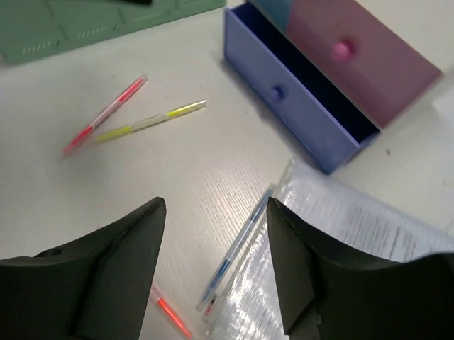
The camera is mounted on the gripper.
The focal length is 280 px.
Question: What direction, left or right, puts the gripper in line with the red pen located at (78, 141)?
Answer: Left

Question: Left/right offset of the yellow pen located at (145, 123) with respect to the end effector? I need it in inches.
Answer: 3.8 inches left

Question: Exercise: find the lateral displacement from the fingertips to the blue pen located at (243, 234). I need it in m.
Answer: 0.024 meters right

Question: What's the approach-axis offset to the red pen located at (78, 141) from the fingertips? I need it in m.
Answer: 0.161 meters

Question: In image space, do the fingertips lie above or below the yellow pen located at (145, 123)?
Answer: Below

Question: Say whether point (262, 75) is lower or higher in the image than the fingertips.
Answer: Higher

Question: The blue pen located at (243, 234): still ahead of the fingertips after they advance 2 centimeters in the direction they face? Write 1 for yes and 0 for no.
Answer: 1

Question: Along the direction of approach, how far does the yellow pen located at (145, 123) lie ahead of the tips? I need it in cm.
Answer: 18.5 centimeters

